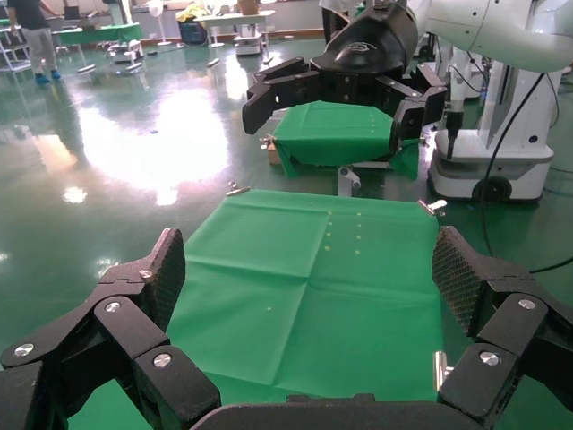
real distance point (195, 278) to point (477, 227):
1.73 m
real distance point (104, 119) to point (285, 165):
3.02 m
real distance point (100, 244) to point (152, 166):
0.99 m
